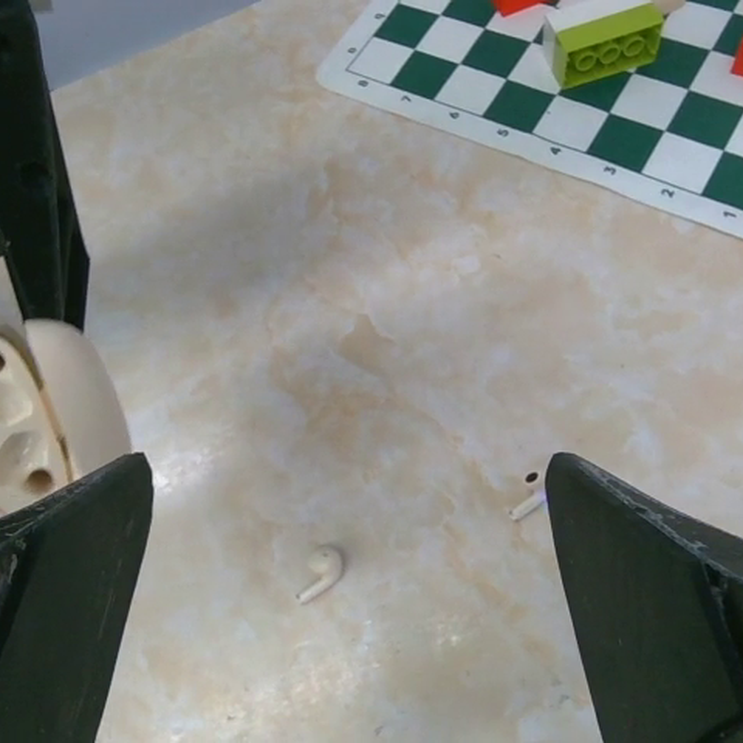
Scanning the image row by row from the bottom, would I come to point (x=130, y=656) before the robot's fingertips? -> yes
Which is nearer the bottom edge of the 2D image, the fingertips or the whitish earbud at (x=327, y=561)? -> the whitish earbud at (x=327, y=561)
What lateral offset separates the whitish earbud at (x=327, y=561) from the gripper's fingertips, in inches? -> 0.7 to the left
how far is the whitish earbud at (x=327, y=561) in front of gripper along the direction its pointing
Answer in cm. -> 7.2
